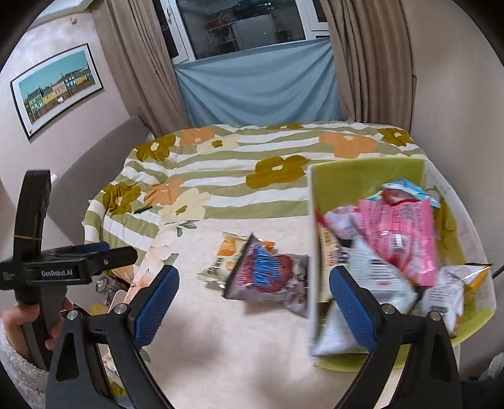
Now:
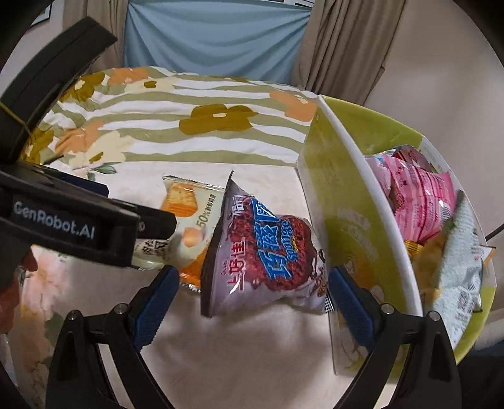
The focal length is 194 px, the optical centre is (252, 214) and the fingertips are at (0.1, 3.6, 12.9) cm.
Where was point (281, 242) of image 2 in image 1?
[271, 268]
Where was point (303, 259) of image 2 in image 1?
[282, 278]
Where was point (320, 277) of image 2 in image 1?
[294, 290]
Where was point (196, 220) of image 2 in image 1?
[233, 257]
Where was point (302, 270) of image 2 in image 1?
[279, 284]
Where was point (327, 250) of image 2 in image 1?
[317, 273]
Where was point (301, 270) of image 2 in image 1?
[278, 284]
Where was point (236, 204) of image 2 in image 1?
[250, 249]
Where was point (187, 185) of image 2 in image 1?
[232, 239]
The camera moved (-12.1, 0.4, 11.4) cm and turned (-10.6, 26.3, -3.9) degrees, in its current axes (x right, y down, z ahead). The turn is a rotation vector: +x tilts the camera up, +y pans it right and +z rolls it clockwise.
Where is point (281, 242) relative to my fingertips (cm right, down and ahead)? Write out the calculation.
In image 1: (271, 268)
Lens distortion: small
Without the rotation = (271, 268) rotated by (10.6, -26.3, 3.9) degrees = (177, 231)
Shift in x = 177 - 281 = -104 px
Pixels from centre = 177 - 252 = -75 px
Depth = (focal length · move right - pixels from centre · move ahead) / shift = (194 · (-12.1) - (-75) · 11.4) / (-104) = (-2347.4 - (-855)) / (-104) = -1492.4 / (-104) = 14.4 cm
Right of the camera = (x - centre x) · depth / focal length = (281 - 252) · 14.4 / 194 = 2.2 cm
Down from the camera = (y - centre y) · depth / focal length = (242 - 214) · 14.4 / 194 = 2.1 cm
Offset = (right, down, depth) - fingertips = (2.2, 2.1, 14.4) - (0.1, 3.6, 12.9) = (2.1, -1.5, 1.5) cm
Between the fingers? no
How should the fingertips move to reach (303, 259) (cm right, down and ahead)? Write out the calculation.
In image 1: (282, 278)
Lens distortion: small
Without the rotation = (282, 278) rotated by (10.6, -26.3, 3.9) degrees = (188, 240)
Shift in x = 188 - 303 = -115 px
Pixels from centre = 188 - 252 = -64 px
Depth = (focal length · move right - pixels from centre · move ahead) / shift = (194 · (-12.1) - (-64) · 11.4) / (-115) = (-2347.4 - (-729.6)) / (-115) = -1617.8 / (-115) = 14.1 cm
Right of the camera ≈ 3.9 cm
Down from the camera ≈ 3.4 cm
Offset = (right, down, depth) - fingertips = (3.9, 3.4, 14.1) - (0.1, 3.6, 12.9) = (3.8, -0.2, 1.2) cm
Between the fingers? maybe
